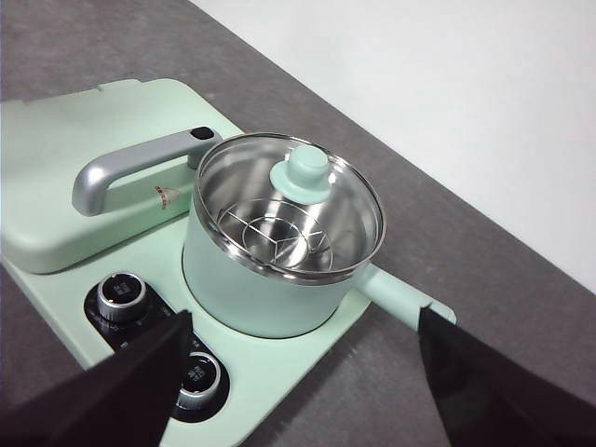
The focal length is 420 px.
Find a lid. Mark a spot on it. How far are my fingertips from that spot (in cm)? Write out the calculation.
Where the fingertips would meet: at (308, 322), depth ≈ 12.3 cm
Lid: at (301, 228), depth ≈ 39.8 cm
Forward = object depth - fingertip depth = 39.8 - 12.3 = 27.5 cm
Right of the fingertips ≈ -0.5 cm
Down from the fingertips ≈ -2.3 cm
Straight-line distance = √(forward² + right² + down²) = √(27.5² + (-0.5)² + (-2.3)²) = 27.6 cm
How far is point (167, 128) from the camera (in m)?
0.433
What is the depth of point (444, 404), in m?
0.104
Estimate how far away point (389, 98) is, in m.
0.709
